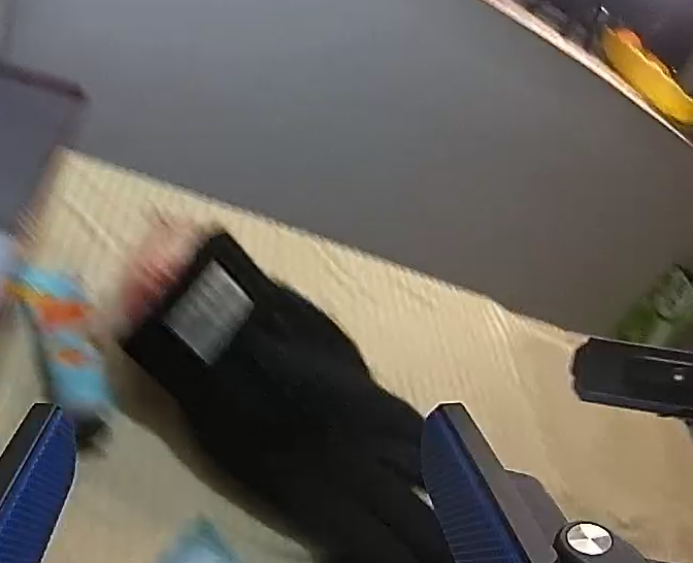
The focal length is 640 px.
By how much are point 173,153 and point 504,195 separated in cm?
47.9

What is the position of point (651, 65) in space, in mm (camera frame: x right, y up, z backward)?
(503, 334, -899)

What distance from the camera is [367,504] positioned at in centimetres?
28.9

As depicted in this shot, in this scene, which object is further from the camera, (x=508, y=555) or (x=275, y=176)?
(x=275, y=176)

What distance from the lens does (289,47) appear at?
0.736 metres

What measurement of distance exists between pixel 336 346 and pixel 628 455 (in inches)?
12.48

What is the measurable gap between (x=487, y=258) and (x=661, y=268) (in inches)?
14.17

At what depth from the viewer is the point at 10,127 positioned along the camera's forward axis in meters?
0.288

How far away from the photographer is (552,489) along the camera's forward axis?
41.4 cm

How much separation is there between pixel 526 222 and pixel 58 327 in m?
0.792

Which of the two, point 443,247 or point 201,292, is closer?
point 201,292

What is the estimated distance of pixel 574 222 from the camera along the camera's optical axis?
965mm

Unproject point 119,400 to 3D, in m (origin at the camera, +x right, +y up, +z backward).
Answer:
(-0.111, -0.060, -0.296)

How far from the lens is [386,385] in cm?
40.8

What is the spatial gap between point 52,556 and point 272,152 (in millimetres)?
670

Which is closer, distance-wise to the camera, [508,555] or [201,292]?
[508,555]

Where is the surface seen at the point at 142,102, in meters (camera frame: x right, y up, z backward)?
(-0.256, 0.228, -0.754)

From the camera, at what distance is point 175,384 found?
0.924ft

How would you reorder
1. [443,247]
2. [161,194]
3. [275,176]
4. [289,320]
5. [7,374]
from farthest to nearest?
1. [443,247]
2. [275,176]
3. [161,194]
4. [289,320]
5. [7,374]

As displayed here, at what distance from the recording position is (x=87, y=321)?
0.300 metres

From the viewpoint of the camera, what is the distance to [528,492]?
9.3 centimetres

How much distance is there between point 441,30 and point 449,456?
0.731 meters

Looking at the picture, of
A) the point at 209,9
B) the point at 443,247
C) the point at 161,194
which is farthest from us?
the point at 443,247
